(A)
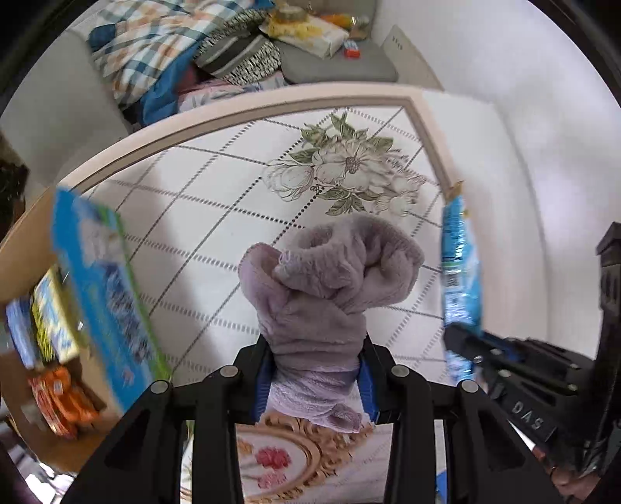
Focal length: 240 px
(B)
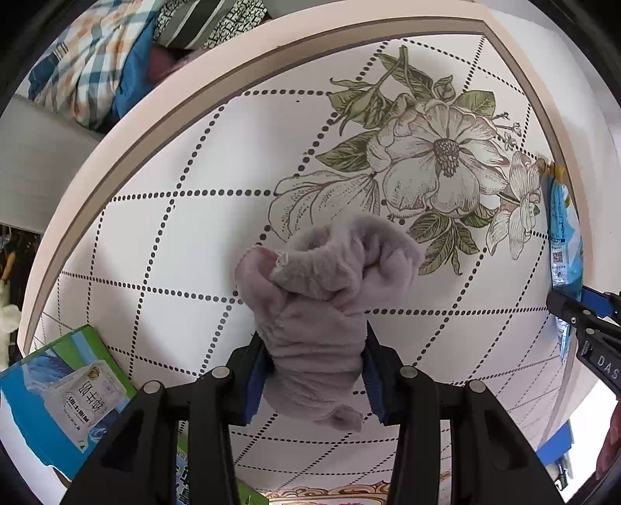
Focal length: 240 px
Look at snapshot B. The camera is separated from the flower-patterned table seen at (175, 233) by 10.9 centimetres.
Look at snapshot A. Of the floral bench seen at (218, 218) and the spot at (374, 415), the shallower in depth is the spot at (374, 415).
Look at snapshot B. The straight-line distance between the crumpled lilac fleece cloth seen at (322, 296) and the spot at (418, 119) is 9.9 centimetres.
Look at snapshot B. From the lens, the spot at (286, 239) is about 10.9 centimetres away.
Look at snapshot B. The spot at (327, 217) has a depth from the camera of 10.7 centimetres.
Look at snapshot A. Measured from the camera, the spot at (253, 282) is 9.3 centimetres away.
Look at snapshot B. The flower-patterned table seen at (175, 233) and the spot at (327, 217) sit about 7.9 centimetres from each other.
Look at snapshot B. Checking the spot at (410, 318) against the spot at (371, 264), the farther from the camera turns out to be the spot at (410, 318).
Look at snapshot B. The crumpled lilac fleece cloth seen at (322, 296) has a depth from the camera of 7.8 centimetres.
